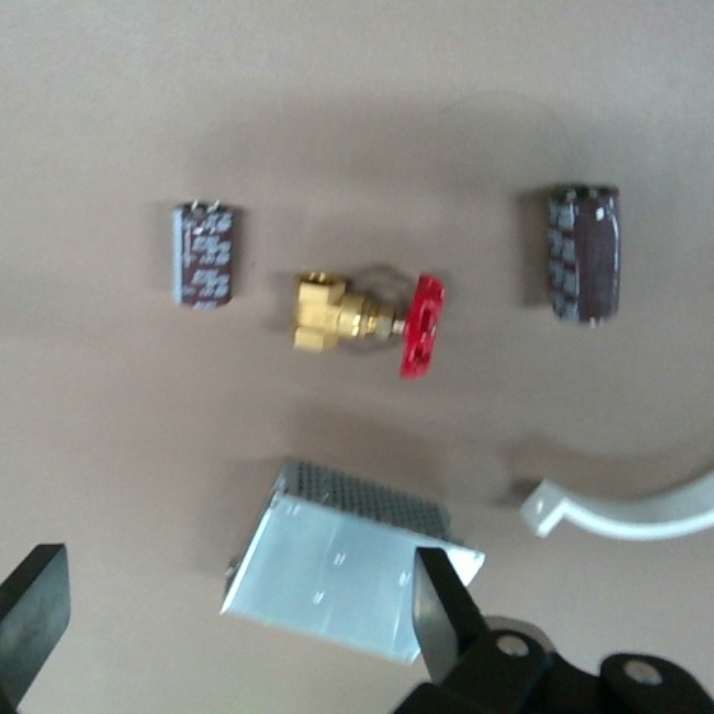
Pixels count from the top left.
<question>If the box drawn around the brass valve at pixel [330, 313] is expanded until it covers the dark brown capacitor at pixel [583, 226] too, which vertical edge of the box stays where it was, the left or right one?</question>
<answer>Left.</answer>
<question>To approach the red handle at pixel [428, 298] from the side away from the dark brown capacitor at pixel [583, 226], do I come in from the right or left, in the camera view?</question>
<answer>Left.</answer>
